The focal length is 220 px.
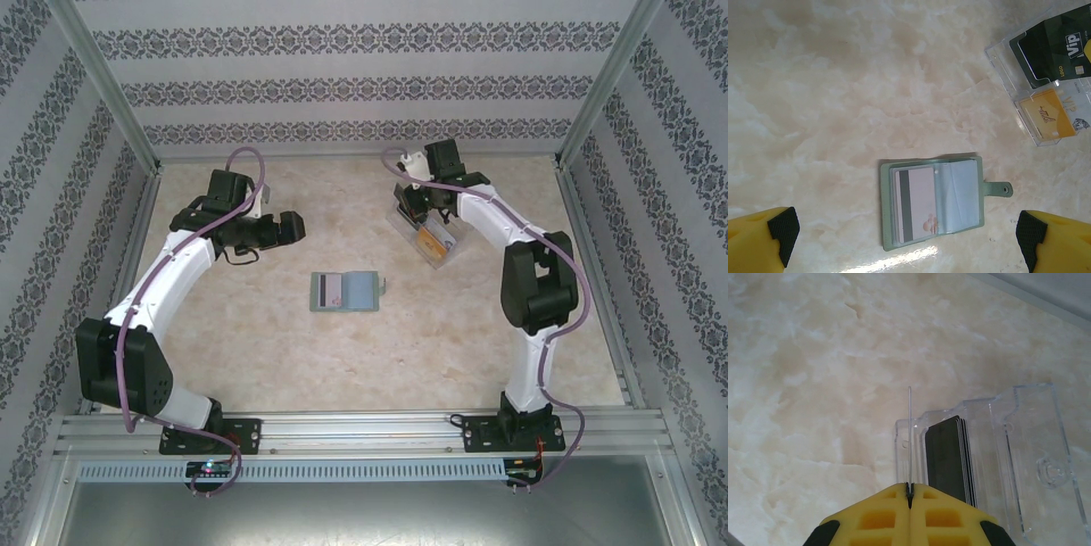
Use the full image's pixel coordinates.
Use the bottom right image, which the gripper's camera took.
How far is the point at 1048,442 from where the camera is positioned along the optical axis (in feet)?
0.71

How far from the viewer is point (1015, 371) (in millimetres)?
236

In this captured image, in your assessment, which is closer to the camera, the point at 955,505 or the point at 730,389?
the point at 955,505

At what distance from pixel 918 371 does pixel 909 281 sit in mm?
120

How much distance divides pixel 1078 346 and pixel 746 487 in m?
0.37

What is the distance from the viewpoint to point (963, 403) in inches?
8.96

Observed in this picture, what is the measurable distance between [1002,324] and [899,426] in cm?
16.4

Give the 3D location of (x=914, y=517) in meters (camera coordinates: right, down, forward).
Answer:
(0.002, 0.031, 0.065)

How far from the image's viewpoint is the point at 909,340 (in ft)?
0.81

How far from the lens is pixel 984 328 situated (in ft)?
0.82

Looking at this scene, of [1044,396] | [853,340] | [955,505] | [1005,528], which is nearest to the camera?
[955,505]

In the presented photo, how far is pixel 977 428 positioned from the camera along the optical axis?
0.724 ft

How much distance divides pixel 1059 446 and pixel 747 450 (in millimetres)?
307

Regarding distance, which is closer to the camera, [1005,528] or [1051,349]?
[1005,528]

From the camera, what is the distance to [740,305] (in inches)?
10.39

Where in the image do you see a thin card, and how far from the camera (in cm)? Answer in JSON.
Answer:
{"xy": [909, 438], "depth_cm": 21.9}

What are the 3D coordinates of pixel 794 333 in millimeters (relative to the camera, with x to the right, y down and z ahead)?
(-132, -90, 253)

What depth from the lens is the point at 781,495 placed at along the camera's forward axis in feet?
0.68
